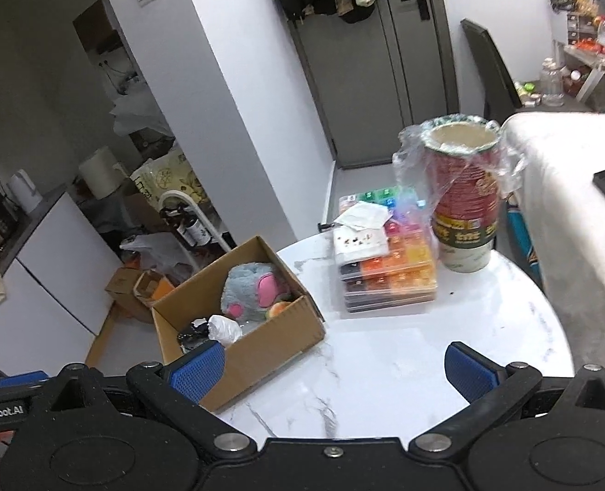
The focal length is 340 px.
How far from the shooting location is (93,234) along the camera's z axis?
1677 mm

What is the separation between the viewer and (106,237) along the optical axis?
1.871m

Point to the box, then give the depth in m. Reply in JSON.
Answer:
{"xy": [255, 348], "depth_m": 0.396}

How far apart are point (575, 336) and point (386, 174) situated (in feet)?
4.668

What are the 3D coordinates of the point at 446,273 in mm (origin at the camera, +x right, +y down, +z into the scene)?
(211, 41, 472)

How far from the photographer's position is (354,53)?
1582 mm

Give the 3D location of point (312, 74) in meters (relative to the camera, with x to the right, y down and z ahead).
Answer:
(0.039, -0.934, 1.713)

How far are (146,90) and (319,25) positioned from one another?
0.983 metres

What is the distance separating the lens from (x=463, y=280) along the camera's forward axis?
1.486ft

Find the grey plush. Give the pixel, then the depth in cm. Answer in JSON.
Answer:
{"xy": [253, 291], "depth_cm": 45.7}

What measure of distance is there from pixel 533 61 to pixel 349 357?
6.149ft

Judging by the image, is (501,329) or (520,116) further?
(520,116)

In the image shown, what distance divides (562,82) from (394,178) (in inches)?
42.72

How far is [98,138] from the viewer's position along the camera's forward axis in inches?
75.66

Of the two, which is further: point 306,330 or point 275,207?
point 275,207

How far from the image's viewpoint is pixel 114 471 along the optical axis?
4.2 cm

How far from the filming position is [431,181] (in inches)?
14.53

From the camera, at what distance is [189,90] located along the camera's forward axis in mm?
909

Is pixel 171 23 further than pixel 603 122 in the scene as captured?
No
